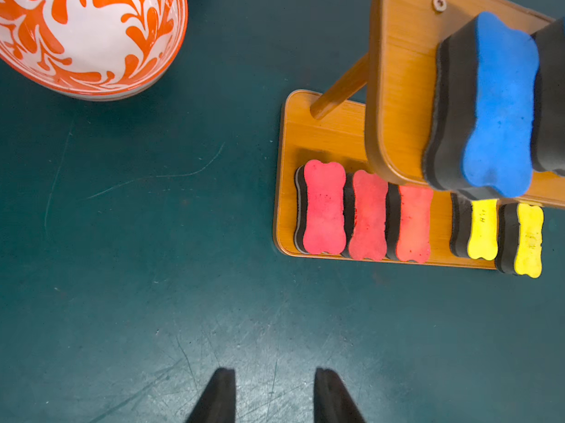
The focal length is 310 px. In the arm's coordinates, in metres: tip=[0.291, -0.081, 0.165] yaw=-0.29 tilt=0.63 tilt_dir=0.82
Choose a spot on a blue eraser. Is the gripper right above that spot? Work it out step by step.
Blue eraser: at (478, 152)
Going straight down, the gripper lands at: (214, 301)
Error right in the image ≈ 0.080 m
Error up in the image ≈ 0.075 m
Image right, in the arm's axes = (cos(yaw), sin(yaw)) = (cos(-0.29), sin(-0.29)) = (0.958, -0.286)
Image up, in the arm's axes = (-sin(yaw), cos(yaw)) = (0.286, 0.958)
Move = error right × image right + error up × image up = 0.080 × (0.958, -0.286) + 0.075 × (0.286, 0.958) = (0.098, 0.049) m
New position = tip + move = (0.291, -0.081) + (0.098, 0.049) = (0.389, -0.032) m
Distance to move = √(0.098² + 0.049²) = 0.110 m
Lined up (within 0.02 m)? 0.110 ≥ 0.02, so no
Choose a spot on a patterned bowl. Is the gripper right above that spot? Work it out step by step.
Patterned bowl: at (77, 13)
Going straight down, the gripper lands at: (214, 301)
Error right in the image ≈ -0.099 m
Error up in the image ≈ 0.189 m
Image right, in the arm's axes = (cos(yaw), sin(yaw)) = (cos(-0.29), sin(-0.29)) = (0.958, -0.286)
Image up, in the arm's axes = (-sin(yaw), cos(yaw)) = (0.286, 0.958)
Move = error right × image right + error up × image up = -0.099 × (0.958, -0.286) + 0.189 × (0.286, 0.958) = (-0.041, 0.209) m
New position = tip + move = (0.291, -0.081) + (-0.041, 0.209) = (0.250, 0.128) m
Distance to move = √((-0.041)² + 0.209²) = 0.213 m
Lined up (within 0.02 m)? 0.213 ≥ 0.02, so no
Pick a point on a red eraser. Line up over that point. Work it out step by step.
Red eraser: at (319, 236)
Going straight down, the gripper lands at: (214, 301)
Error right in the image ≈ 0.076 m
Error up in the image ≈ 0.048 m
Image right, in the arm's axes = (cos(yaw), sin(yaw)) = (cos(-0.29), sin(-0.29)) = (0.958, -0.286)
Image up, in the arm's axes = (-sin(yaw), cos(yaw)) = (0.286, 0.958)
Move = error right × image right + error up × image up = 0.076 × (0.958, -0.286) + 0.048 × (0.286, 0.958) = (0.087, 0.024) m
New position = tip + move = (0.291, -0.081) + (0.087, 0.024) = (0.378, -0.057) m
Distance to move = √(0.087² + 0.024²) = 0.090 m
Already lined up (within 0.02 m)? 0.090 ≥ 0.02, so no
